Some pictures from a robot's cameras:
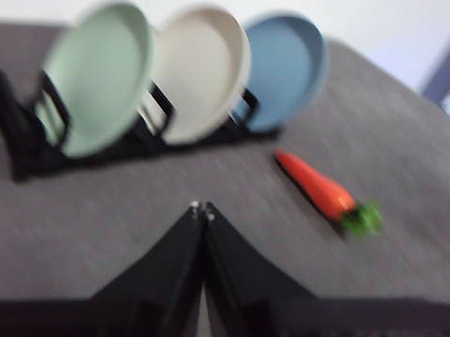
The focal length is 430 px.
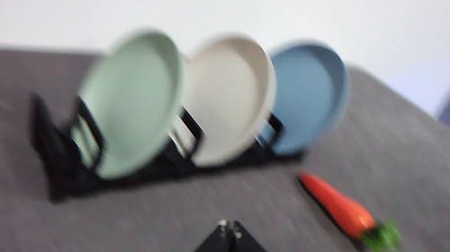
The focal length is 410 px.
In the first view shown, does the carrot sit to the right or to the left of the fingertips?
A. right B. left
A.
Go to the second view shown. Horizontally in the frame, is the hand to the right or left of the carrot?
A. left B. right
A.
